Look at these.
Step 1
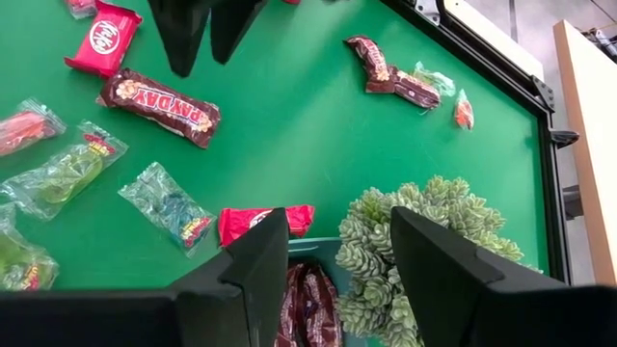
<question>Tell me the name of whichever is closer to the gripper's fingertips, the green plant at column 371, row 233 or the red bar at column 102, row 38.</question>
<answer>green plant</answer>
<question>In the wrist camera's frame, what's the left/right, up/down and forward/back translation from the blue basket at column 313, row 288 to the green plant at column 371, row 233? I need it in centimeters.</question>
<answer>4.0 to the right, then 5.4 up, then 4.2 back</answer>
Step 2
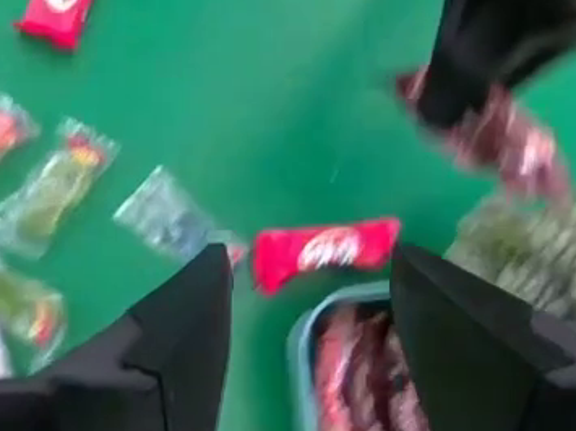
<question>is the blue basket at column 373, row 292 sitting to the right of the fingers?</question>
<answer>yep</answer>
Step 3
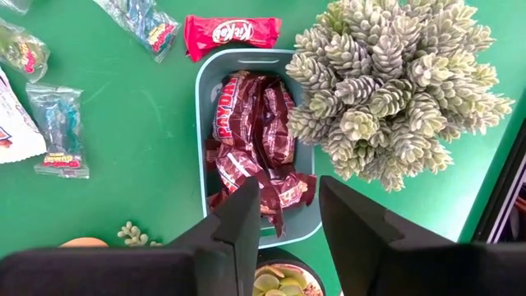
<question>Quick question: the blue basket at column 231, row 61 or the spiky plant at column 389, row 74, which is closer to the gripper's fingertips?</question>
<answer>spiky plant</answer>
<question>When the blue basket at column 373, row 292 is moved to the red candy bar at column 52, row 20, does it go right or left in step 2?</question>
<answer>left</answer>
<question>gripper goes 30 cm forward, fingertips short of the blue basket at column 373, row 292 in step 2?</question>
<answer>nope</answer>
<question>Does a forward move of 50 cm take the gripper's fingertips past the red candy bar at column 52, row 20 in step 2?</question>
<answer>yep</answer>
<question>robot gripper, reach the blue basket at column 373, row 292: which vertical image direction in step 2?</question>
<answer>down</answer>
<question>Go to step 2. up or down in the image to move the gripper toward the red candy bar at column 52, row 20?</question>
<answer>up</answer>
